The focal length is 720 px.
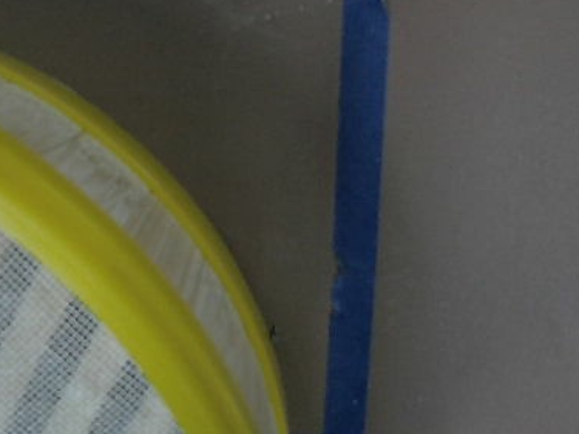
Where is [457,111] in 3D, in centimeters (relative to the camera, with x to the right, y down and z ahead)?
(3.5, -2.2, 15.8)

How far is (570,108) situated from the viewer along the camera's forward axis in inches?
6.24

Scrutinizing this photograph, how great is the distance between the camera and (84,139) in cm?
12.2

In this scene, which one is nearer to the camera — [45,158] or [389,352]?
[45,158]

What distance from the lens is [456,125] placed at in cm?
15.9

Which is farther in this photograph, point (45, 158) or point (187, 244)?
point (187, 244)

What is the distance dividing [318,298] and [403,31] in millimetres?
61

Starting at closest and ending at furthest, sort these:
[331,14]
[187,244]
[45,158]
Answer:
[45,158] < [187,244] < [331,14]

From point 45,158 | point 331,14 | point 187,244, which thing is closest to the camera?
point 45,158

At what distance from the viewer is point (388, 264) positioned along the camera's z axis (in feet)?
0.543

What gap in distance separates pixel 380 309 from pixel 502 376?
0.033 m

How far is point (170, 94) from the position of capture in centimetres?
15.4

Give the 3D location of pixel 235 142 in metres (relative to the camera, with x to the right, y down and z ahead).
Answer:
(-0.012, -0.016, 0.157)

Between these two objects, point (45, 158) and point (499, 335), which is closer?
point (45, 158)

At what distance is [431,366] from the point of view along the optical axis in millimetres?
172

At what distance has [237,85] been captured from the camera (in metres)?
0.155

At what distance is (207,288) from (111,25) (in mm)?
63

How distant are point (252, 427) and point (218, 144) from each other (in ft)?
0.215

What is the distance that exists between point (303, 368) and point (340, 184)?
0.045 metres

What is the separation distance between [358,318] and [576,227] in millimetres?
51

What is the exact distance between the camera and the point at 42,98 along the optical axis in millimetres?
127

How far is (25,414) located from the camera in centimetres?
14.7

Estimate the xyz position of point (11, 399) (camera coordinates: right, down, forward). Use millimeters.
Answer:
(-59, 39, 146)
